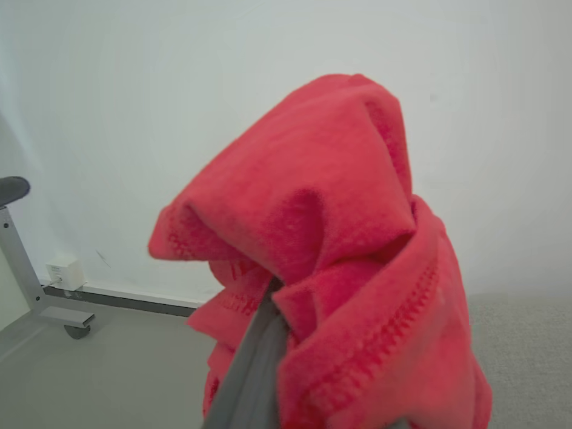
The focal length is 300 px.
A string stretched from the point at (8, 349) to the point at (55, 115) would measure 63.8 centimeters.
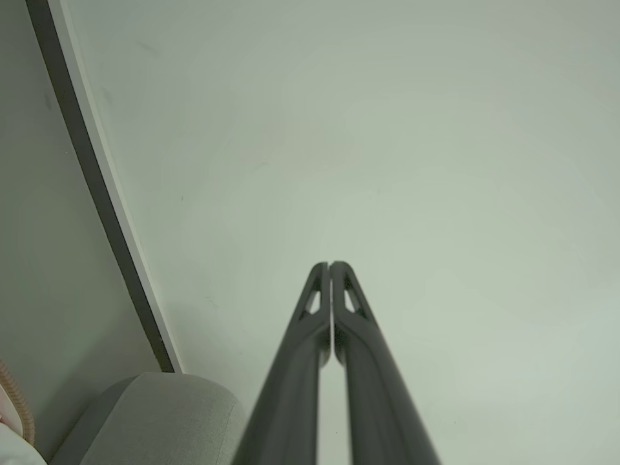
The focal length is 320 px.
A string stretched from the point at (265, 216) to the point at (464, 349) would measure 64.3 centimeters.
